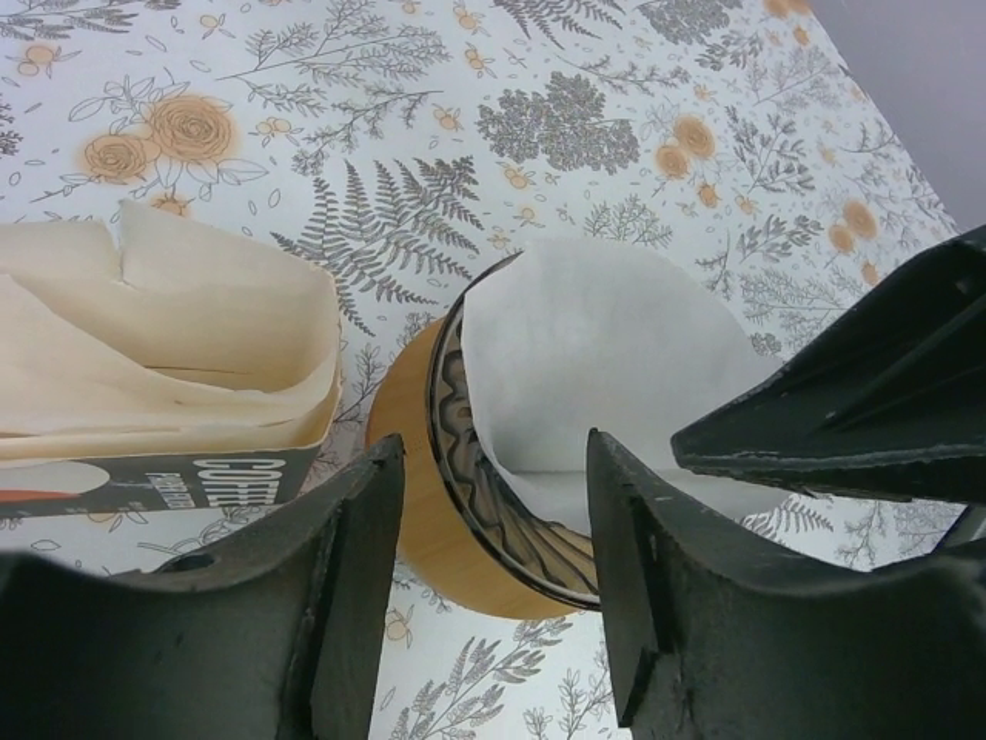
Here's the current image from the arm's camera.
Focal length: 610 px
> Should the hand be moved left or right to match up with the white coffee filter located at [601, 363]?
right
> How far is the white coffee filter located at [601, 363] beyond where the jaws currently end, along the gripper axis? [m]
0.037 metres
